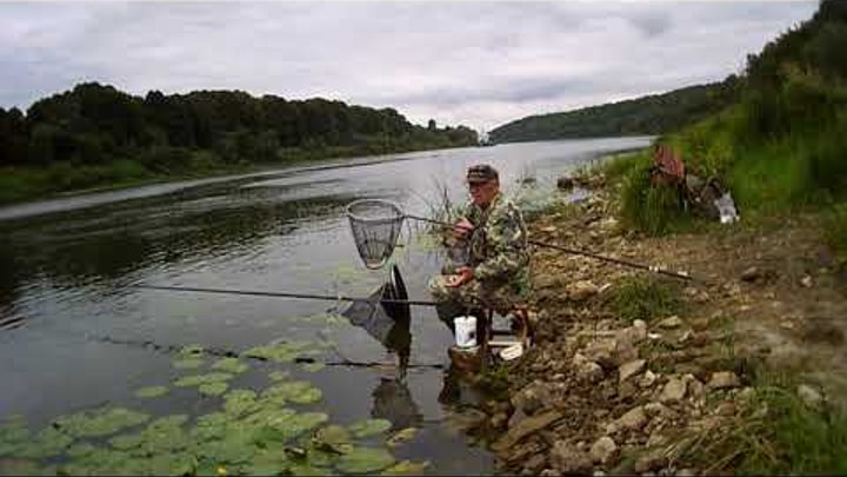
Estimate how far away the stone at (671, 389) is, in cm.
568.0
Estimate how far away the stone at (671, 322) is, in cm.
714.8
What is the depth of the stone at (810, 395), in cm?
493.4
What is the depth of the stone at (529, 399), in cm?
630.7
